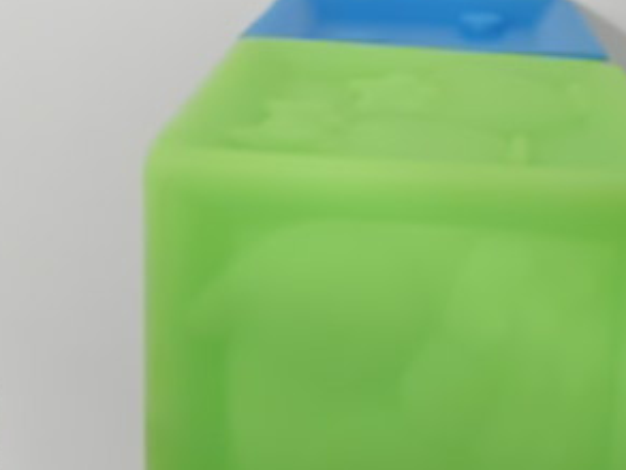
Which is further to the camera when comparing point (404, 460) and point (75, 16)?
point (75, 16)

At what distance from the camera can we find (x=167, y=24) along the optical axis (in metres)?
0.21

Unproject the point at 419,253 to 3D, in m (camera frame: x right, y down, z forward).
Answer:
(0.010, 0.002, 0.104)

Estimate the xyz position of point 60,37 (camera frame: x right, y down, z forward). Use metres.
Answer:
(-0.047, -0.038, 0.210)

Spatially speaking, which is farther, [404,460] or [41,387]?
[41,387]

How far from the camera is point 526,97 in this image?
127 mm

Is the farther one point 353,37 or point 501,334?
point 353,37

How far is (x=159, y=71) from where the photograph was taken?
0.21 meters

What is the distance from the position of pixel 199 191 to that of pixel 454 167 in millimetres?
24

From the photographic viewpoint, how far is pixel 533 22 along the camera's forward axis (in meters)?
0.18

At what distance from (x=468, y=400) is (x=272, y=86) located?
0.143 feet

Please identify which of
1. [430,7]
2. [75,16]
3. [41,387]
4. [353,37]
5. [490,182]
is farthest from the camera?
[41,387]

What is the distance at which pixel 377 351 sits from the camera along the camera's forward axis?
10.9 centimetres

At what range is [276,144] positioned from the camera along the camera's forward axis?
0.11m

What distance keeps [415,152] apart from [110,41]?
4.59 inches

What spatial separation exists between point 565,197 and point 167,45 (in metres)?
0.12

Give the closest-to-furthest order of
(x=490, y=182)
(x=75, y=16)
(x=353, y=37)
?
(x=490, y=182) < (x=353, y=37) < (x=75, y=16)

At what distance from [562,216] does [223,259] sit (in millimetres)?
33

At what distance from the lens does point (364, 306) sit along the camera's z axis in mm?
107

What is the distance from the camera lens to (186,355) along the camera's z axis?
4.33 inches

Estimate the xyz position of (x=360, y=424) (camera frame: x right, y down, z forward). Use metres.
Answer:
(0.005, 0.019, 0.112)

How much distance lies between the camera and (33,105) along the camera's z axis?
21.6cm

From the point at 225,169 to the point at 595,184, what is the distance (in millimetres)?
35
